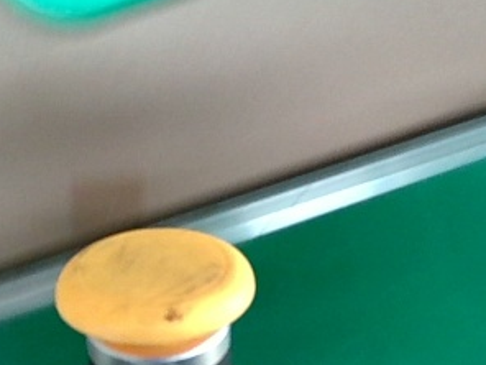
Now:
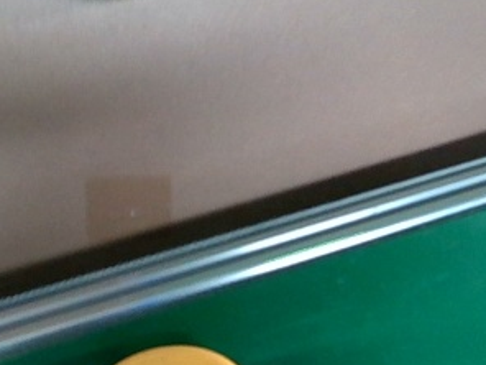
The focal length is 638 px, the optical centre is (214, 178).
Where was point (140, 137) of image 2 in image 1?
[113, 146]
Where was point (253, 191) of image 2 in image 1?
[215, 188]
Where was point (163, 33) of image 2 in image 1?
[127, 57]
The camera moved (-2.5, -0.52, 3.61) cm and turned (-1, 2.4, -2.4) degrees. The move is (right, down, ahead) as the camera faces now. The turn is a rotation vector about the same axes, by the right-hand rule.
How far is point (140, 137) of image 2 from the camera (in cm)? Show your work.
Match in image 1: (113, 146)
Lens distortion: small
Corrected for the turn = (113, 146) rotated by (1, -2.4, 2.4) degrees = (87, 130)
Disparity in x = 87 - 140 = -53 px
Pixels from centre = 87 - 214 = -127 px
Depth = (focal length × move right - pixels from centre × move ahead) / disparity = (638 × (-2.5) - (-127) × 3.61) / (-53) = (-1595 - (-458.47)) / (-53) = -1136.53 / (-53) = 21.4 cm
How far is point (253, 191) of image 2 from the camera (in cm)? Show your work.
Match in image 1: (215, 188)
Lens distortion: small
Corrected for the turn = (215, 188) rotated by (1, -2.4, 2.4) degrees = (188, 176)
Disparity in x = 188 - 253 = -65 px
Pixels from centre = 188 - 214 = -26 px
Depth = (focal length × move right - pixels from centre × move ahead) / disparity = (638 × (-2.5) - (-26) × 3.61) / (-65) = (-1595 - (-93.86)) / (-65) = -1501.14 / (-65) = 23.1 cm
